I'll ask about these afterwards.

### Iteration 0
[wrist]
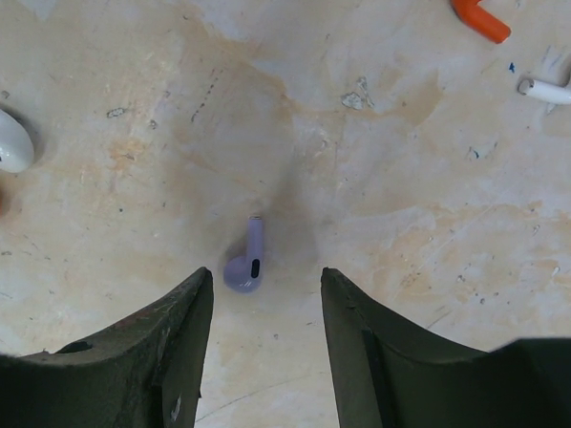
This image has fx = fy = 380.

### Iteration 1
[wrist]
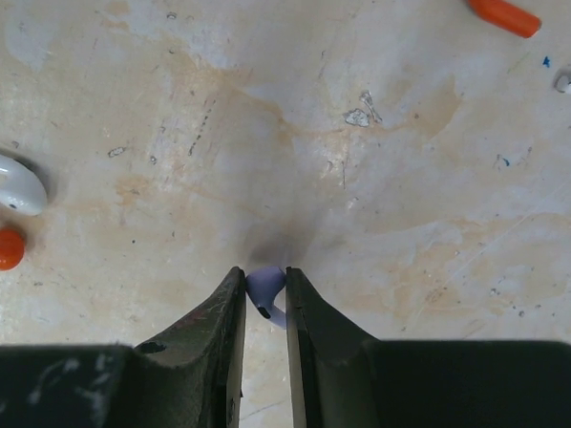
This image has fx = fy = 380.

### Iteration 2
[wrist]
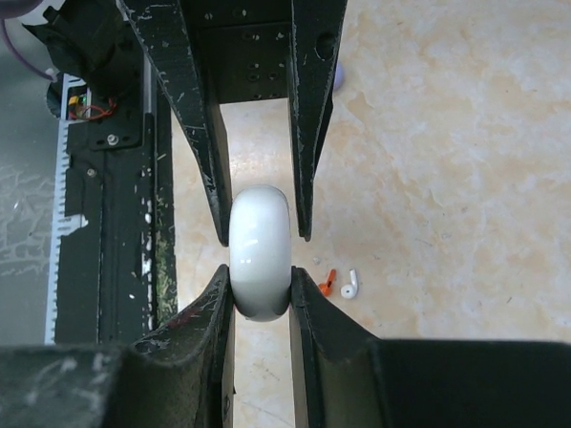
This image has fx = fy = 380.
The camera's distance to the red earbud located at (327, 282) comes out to 41 centimeters.
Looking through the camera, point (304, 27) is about 13 centimeters away.
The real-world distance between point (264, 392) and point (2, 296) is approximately 34 centimeters.
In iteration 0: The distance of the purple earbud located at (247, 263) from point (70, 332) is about 8 centimeters.
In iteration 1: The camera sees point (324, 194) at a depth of 14 centimeters.
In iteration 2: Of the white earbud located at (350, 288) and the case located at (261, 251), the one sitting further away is the white earbud.
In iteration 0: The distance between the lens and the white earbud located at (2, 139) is 12 centimeters.
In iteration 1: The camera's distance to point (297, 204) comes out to 14 centimeters.
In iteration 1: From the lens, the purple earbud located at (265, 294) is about 14 centimeters away.
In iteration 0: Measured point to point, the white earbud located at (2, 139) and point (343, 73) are 12 centimeters apart.
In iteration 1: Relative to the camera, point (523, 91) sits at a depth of 13 centimeters.
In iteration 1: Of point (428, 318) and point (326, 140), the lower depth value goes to point (326, 140).
